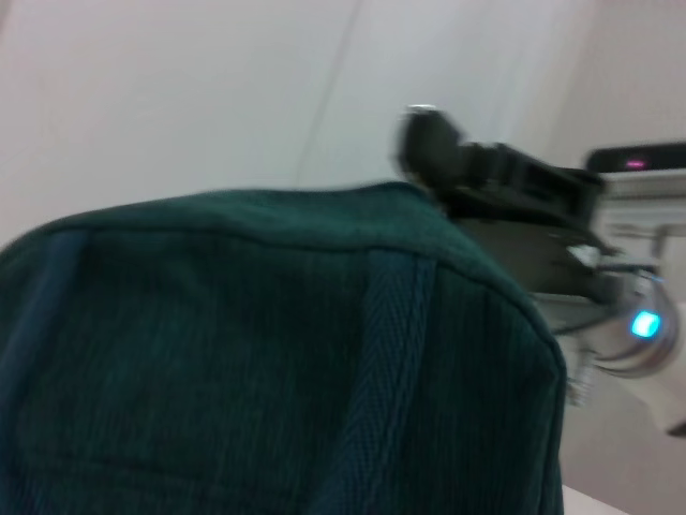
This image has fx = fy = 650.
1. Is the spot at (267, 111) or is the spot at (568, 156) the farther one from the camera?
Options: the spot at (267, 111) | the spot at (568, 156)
the spot at (568, 156)
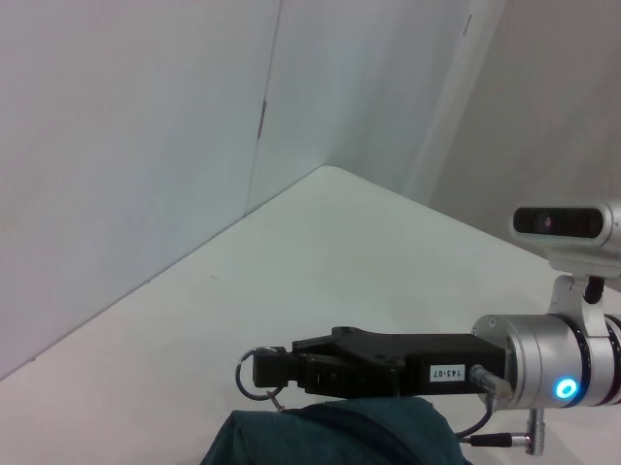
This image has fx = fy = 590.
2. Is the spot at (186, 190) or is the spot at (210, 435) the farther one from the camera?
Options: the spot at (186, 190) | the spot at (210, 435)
the spot at (186, 190)
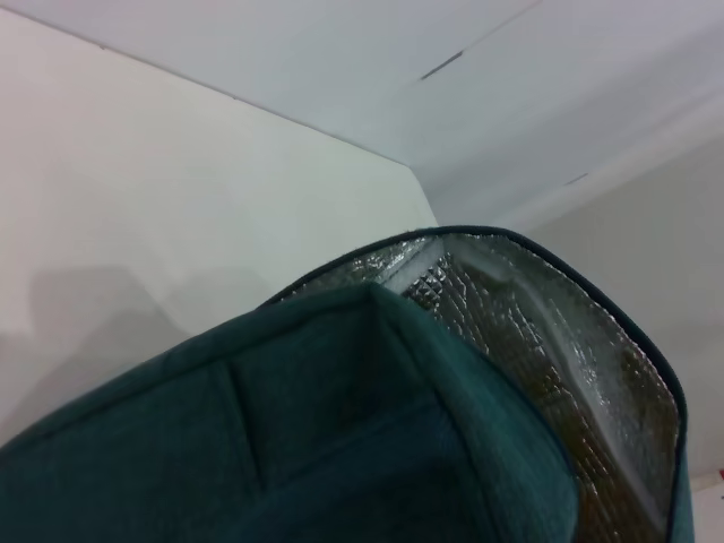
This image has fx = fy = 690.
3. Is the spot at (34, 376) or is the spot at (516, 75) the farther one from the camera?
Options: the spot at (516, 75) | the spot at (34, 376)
the spot at (516, 75)
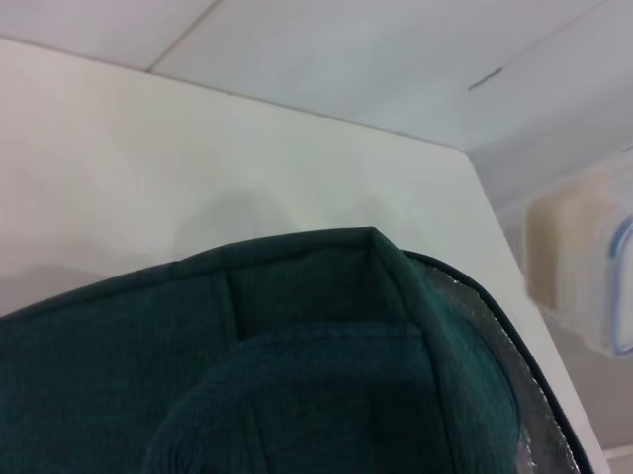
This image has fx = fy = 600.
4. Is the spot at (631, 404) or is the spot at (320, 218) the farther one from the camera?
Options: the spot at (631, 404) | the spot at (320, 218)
the spot at (631, 404)
